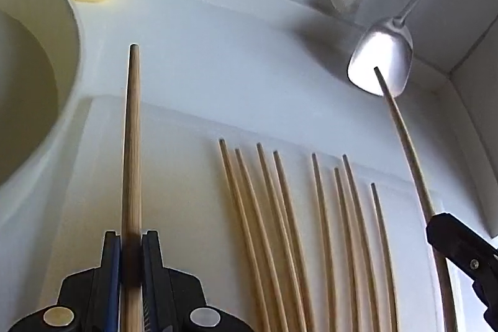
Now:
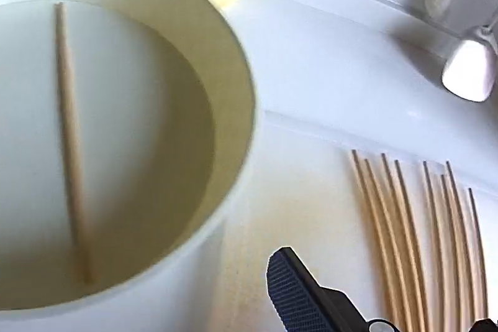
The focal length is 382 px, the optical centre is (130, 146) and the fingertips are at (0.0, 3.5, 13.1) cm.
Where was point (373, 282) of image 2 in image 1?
[237, 278]
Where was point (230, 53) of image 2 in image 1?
[70, 35]
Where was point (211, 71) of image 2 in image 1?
[58, 56]
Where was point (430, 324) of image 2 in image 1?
[314, 322]
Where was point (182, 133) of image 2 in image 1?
[23, 116]
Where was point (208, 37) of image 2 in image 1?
[55, 22]
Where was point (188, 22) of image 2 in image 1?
[41, 9]
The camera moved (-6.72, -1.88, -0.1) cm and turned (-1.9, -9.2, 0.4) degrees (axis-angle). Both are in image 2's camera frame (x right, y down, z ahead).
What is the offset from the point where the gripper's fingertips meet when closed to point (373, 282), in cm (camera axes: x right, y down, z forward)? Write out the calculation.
Match in image 1: (237, 278)
Lens distortion: too large to triangulate
Estimated depth ~ 21.9 cm
Right of the camera ~ 17.3 cm
Down from the camera ~ 9.7 cm
Offset = (right, down, depth) - fingertips = (17.3, 9.7, 21.9) - (0.0, 3.5, 13.1) = (17.3, 6.2, 8.8) cm
Between the fingers? no
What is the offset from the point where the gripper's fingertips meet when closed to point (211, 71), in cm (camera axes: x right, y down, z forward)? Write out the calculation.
Match in image 1: (58, 56)
Lens distortion: small
Corrected for the turn = (58, 56) rotated by (1.9, 9.2, -0.4) degrees = (119, 44)
Shift in x = 119 - 211 = -92 px
Pixels from centre = 119 - 130 = -11 px
Depth = (focal length * move right - pixels from centre * move ahead) / shift = (382 * (-6.72) - (-11) * (-0.1)) / (-92) = (-2567.04 - 1.1) / (-92) = -2568.14 / (-92) = 27.9 cm
Right of the camera ~ 6.1 cm
Down from the camera ~ -5.6 cm
Offset = (right, down, depth) - fingertips = (6.1, -5.6, 27.9) - (0.0, 3.5, 13.1) = (6.1, -9.1, 14.8) cm
Between the fingers? no
